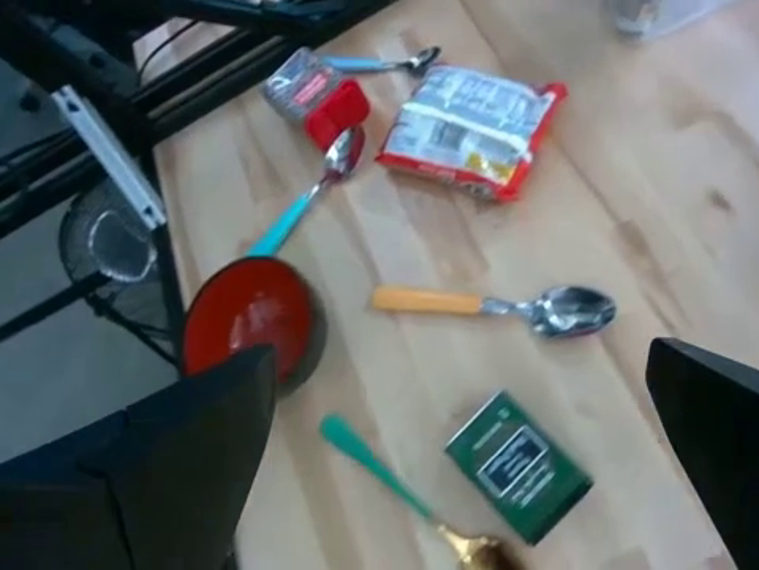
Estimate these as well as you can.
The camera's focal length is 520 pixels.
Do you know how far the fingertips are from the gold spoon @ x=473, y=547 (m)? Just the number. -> 0.278
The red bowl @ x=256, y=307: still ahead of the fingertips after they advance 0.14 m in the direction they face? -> Yes
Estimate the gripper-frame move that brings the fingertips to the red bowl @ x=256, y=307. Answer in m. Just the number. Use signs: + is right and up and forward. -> -0.148, -0.110, 0.285
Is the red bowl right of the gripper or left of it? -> left
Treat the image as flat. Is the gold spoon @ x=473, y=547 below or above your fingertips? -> Below
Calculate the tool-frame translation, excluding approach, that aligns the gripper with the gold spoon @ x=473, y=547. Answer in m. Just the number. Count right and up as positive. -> 0.020, -0.227
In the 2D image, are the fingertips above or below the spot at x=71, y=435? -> Above
